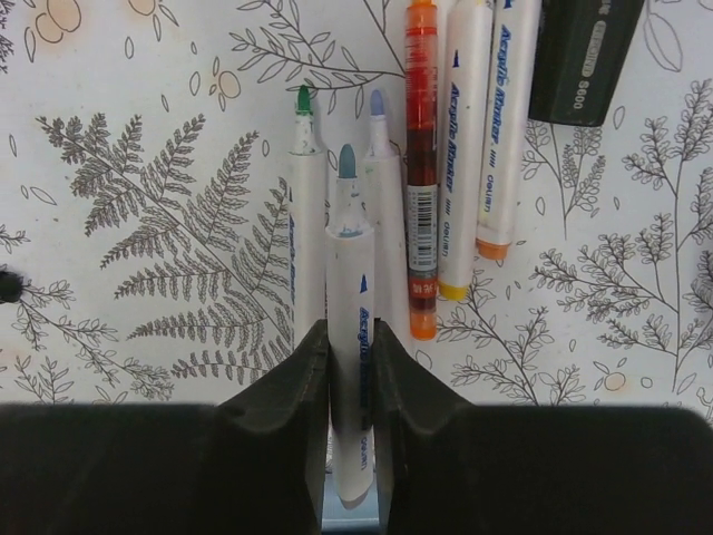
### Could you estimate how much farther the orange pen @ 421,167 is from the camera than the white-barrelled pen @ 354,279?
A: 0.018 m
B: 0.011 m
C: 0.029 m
C

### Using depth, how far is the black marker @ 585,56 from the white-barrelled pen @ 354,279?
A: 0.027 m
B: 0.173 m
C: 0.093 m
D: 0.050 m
C

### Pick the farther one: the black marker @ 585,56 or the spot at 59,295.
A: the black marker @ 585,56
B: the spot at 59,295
B

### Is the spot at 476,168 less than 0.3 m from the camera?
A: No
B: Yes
B

